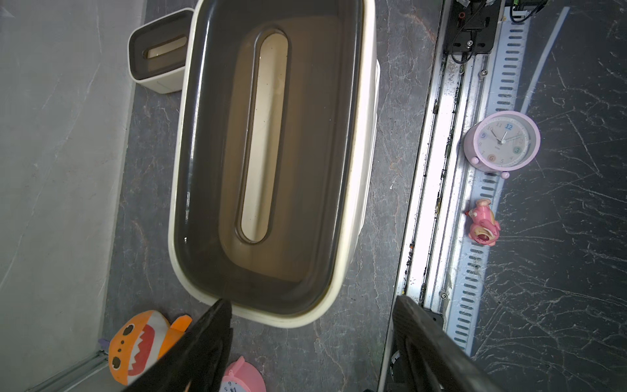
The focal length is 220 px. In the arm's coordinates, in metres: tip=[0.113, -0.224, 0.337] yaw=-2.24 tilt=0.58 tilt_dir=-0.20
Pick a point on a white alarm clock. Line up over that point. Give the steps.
White alarm clock: at (501, 142)
Spot straight below the gripper: (324, 290)
Error right in the image ≈ 0.211 m
Error up in the image ≈ 0.121 m
Image right, in the arm's axes = (cos(yaw), sin(yaw)) = (cos(-2.24), sin(-2.24)) = (-0.620, -0.784)
Image up, in the arm's axes = (-sin(yaw), cos(yaw)) = (0.784, -0.620)
Move = error right · image right + error up · image up = 0.211 · (-0.620, -0.784) + 0.121 · (0.784, -0.620) = (-0.036, -0.240) m
Goal = tip + move = (0.113, -0.224) + (-0.036, -0.240) = (0.077, -0.464) m
Distance to move = √((-0.036)² + (-0.240)²) = 0.243 m
Lined up to begin with (within 0.02 m)? 0.243 ≥ 0.02, so no
